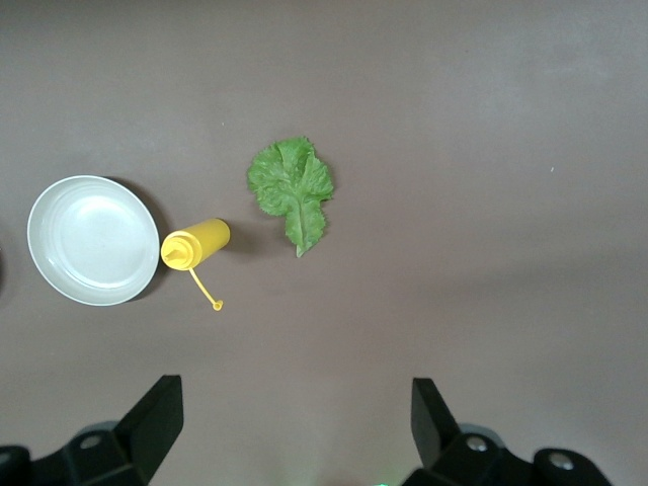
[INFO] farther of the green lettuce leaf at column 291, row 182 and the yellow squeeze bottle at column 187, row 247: the green lettuce leaf
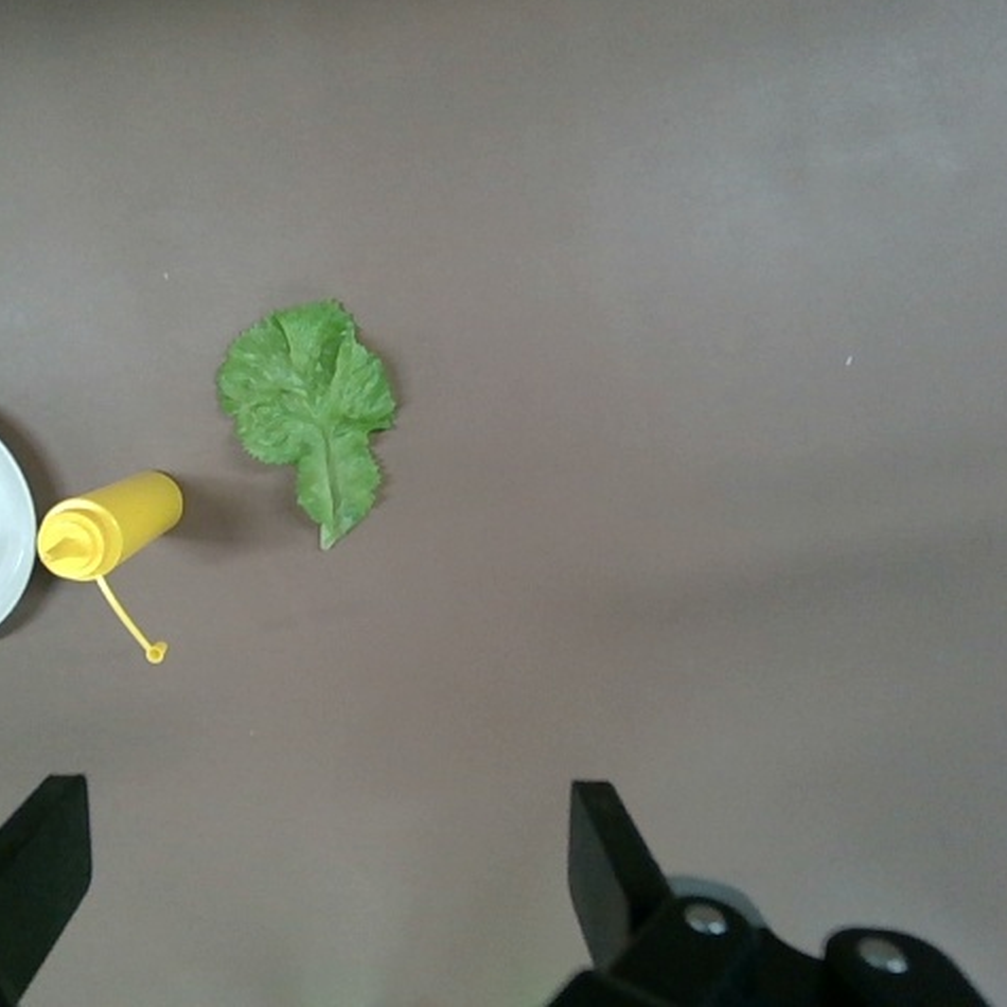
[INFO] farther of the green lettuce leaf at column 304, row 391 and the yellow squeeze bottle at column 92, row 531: the green lettuce leaf
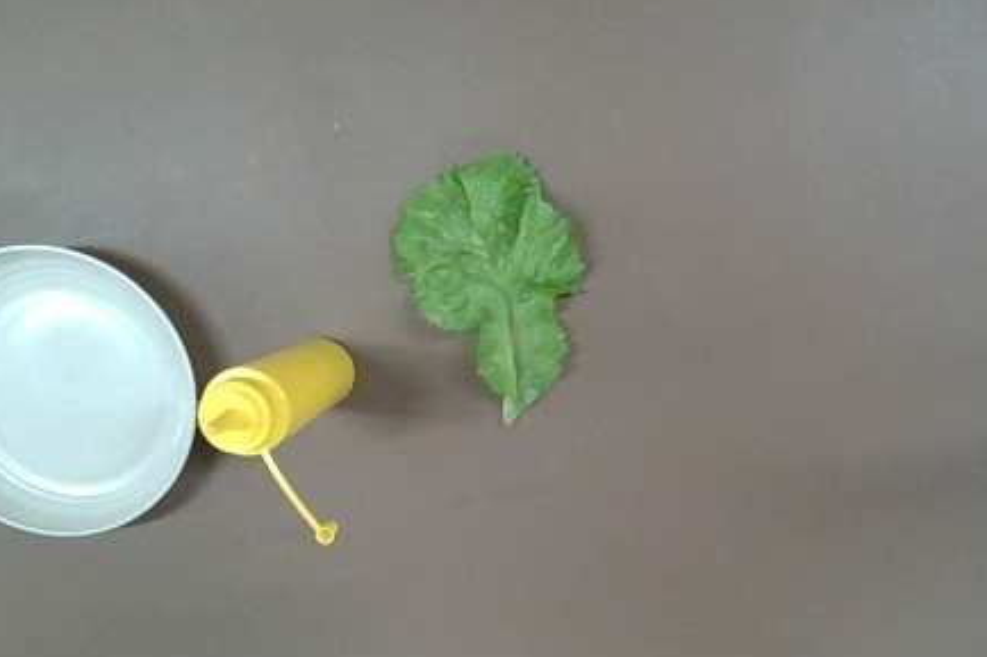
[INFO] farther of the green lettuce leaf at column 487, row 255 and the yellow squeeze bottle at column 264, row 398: the green lettuce leaf
